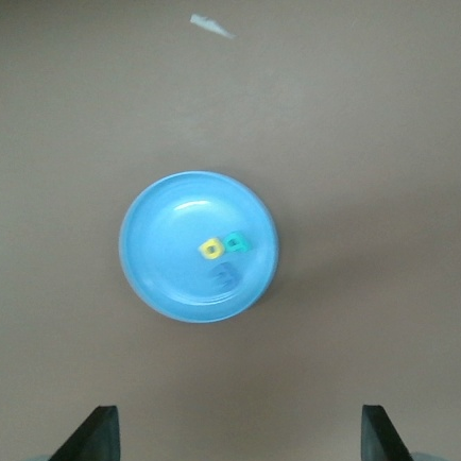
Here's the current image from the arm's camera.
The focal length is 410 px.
Let me know whether the blue plate at pixel (199, 243) exceeds 4 in in width.
yes
What's the distance from my viewpoint to the blue plate at pixel (199, 243)? Give it in inches.
Somewhere near 21.3 in.
